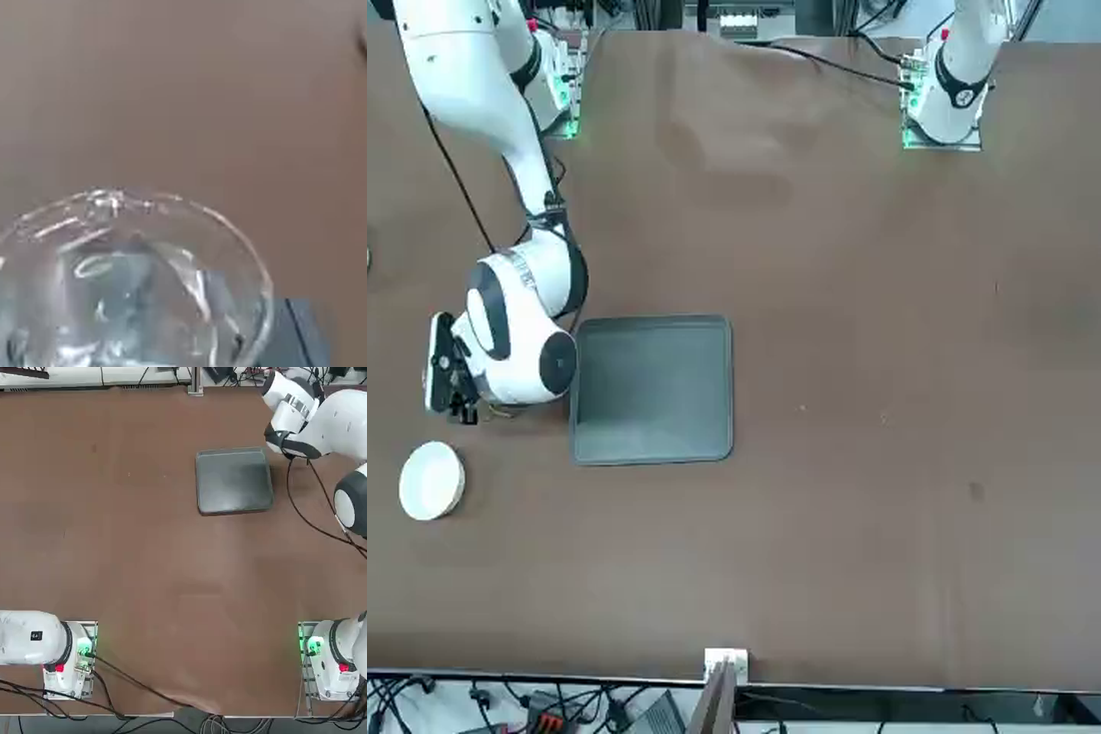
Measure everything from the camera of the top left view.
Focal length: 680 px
**Of the two, the spot at 176,194 and the spot at 313,116, which one is farther back?**
The spot at 313,116

**What's the z-distance of the spot at 71,185 from the camera? Measure in centimeters.**
Around 39.6 cm

**How do the spot at 37,192 and the spot at 39,24 compare, which is closer to the camera?**
The spot at 37,192

**depth from camera for the spot at 41,69
Measure in centimeters.**
Around 45.4 cm

**How far does the camera sit from the spot at 200,172? Measure in centimeters.**
Around 42.5 cm

